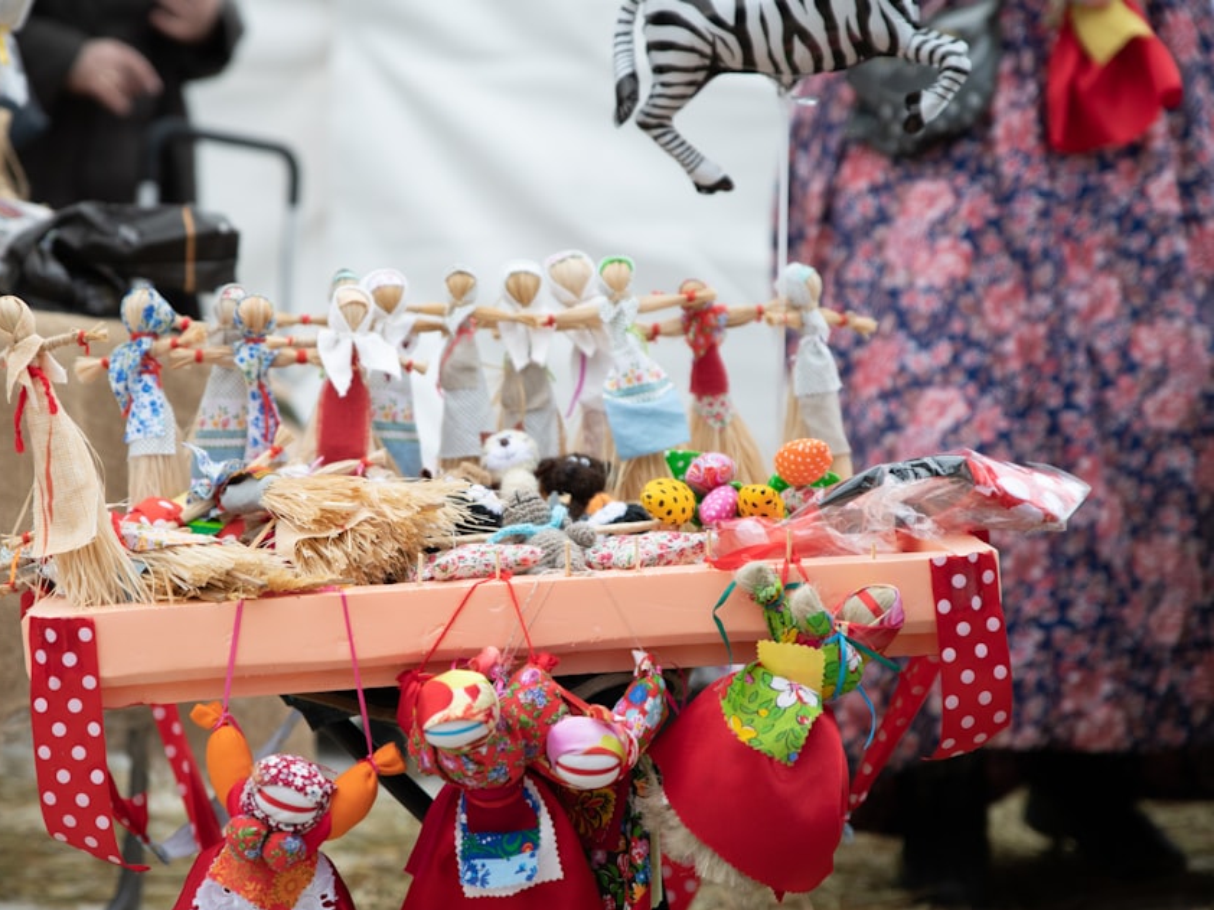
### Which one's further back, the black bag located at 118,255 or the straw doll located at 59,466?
The black bag, it's more distant.

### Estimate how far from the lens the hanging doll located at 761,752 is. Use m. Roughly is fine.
Depth: 1.4 m.

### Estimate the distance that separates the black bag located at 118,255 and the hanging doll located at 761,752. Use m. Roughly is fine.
About 1.0 m apart.

